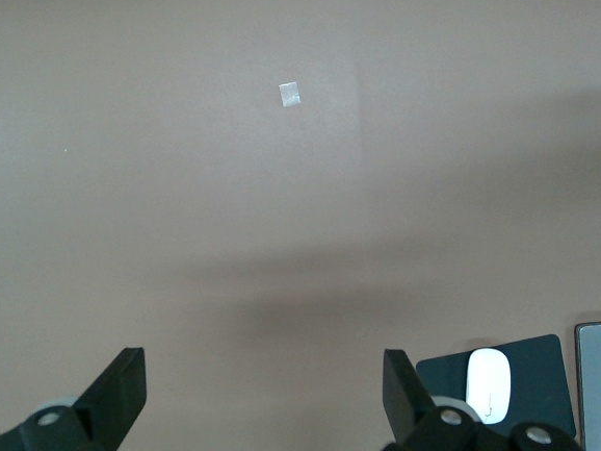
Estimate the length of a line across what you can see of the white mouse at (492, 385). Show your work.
Actual size ~ 5.8 cm
Edges: (467, 385), (510, 385)
Size in pixels = 510 - 467 = 43 px
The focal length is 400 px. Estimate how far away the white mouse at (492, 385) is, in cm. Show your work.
Distance from the camera = focal length * actual size / size in pixels = 400 * 5.8 / 43 = 54.0 cm
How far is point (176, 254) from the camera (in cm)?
57.8
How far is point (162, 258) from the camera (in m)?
0.579
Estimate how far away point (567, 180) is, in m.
0.547
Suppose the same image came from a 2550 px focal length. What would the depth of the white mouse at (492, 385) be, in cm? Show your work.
Distance from the camera = focal length * actual size / size in pixels = 2550 * 5.8 / 43 = 344.0 cm
